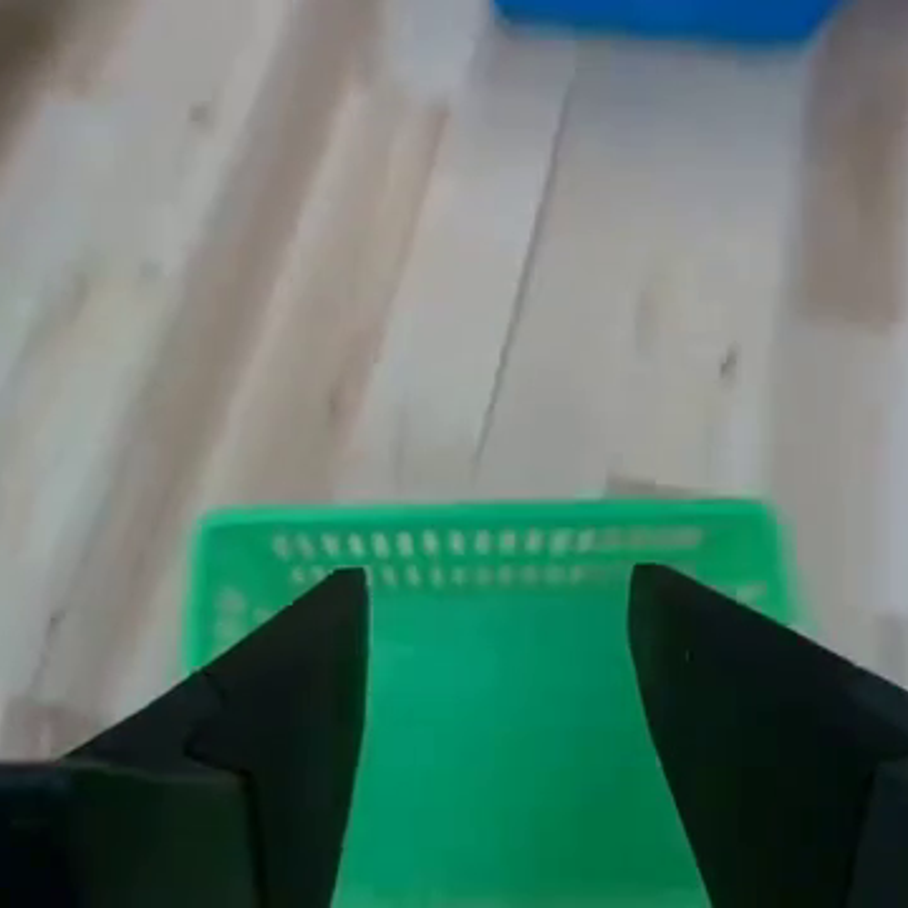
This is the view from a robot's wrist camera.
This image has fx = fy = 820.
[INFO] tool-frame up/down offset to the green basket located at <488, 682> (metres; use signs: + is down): +0.09
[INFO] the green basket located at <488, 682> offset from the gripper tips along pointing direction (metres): 0.11
